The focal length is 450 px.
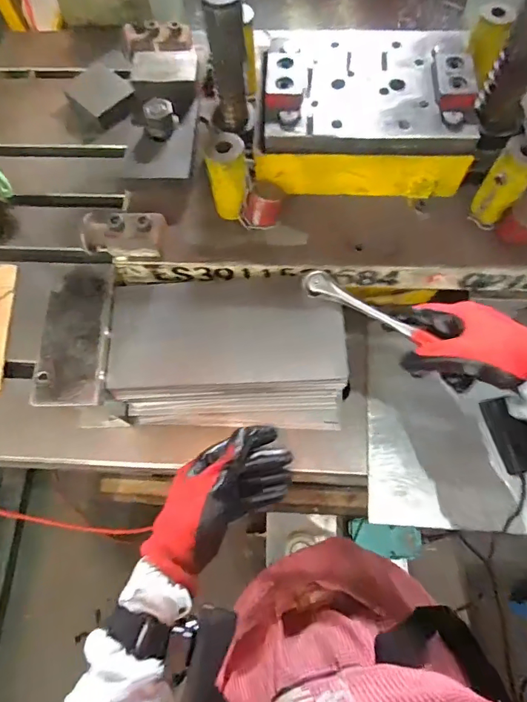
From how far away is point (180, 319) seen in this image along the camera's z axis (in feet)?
1.725

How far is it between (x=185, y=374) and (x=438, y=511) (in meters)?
0.345

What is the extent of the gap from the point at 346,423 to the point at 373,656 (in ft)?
0.828

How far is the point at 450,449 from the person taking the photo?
0.564 metres

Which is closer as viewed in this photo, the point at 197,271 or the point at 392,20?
the point at 197,271

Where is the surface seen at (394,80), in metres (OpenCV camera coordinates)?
(0.145, -0.301, 0.485)

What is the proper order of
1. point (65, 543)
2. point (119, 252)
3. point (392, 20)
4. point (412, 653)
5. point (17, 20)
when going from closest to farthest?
point (412, 653)
point (119, 252)
point (17, 20)
point (392, 20)
point (65, 543)

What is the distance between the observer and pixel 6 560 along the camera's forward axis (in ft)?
4.509

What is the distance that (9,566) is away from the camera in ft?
4.624

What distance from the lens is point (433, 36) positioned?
0.505 metres

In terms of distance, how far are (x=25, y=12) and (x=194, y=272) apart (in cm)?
92.4

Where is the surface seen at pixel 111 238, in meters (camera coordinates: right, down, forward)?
(-0.166, -0.124, 0.484)

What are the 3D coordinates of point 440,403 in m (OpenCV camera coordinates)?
(0.227, 0.067, 0.578)

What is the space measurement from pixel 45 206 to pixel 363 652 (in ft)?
2.389

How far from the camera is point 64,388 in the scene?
0.476 metres

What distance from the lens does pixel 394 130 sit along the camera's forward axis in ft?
1.515

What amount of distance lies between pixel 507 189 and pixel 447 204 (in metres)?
0.082

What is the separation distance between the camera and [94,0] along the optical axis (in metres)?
0.806

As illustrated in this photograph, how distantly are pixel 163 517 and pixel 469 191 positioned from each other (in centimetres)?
48.9

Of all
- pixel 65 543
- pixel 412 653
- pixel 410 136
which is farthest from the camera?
pixel 65 543

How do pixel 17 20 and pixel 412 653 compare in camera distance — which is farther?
pixel 17 20

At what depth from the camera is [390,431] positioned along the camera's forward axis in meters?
0.575
